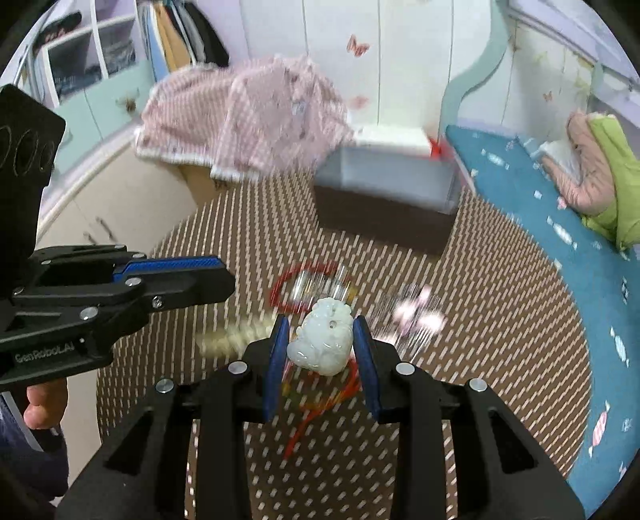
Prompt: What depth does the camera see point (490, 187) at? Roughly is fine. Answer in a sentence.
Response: Its depth is about 0.76 metres.

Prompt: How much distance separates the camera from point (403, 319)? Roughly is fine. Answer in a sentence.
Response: It's roughly 0.19 metres from the lens.

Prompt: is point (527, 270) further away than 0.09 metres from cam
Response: yes

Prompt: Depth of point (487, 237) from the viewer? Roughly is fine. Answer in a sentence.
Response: It's roughly 0.25 metres from the lens.

